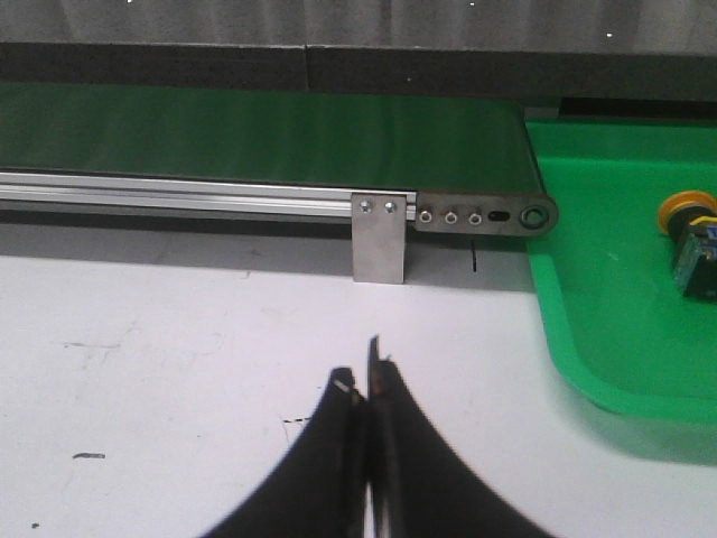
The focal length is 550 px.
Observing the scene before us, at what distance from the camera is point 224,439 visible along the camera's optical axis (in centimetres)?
27.2

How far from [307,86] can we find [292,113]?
0.091m

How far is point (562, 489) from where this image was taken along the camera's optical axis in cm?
24.8

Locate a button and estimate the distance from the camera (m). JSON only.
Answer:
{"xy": [692, 241], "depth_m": 0.338}

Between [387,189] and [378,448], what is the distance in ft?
0.826

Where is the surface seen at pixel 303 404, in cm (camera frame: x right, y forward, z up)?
(-2.7, 28.9, -7.7)

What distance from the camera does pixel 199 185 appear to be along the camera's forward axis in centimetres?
34.1

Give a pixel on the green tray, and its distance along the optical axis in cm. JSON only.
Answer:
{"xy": [605, 335], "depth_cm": 32.2}

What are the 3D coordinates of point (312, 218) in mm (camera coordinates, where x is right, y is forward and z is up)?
(-27, 347, 24)

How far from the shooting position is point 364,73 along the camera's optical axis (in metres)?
0.485

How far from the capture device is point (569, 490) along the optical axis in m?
0.248

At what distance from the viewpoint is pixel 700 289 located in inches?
13.22

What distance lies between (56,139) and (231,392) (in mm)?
229

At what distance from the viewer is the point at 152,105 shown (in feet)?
1.418

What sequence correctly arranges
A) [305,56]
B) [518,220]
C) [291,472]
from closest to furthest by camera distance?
[291,472]
[518,220]
[305,56]

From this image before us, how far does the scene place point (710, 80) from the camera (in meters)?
0.452

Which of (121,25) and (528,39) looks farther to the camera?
(121,25)

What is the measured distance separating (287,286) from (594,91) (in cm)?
31.1

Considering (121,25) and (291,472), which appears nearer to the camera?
(291,472)
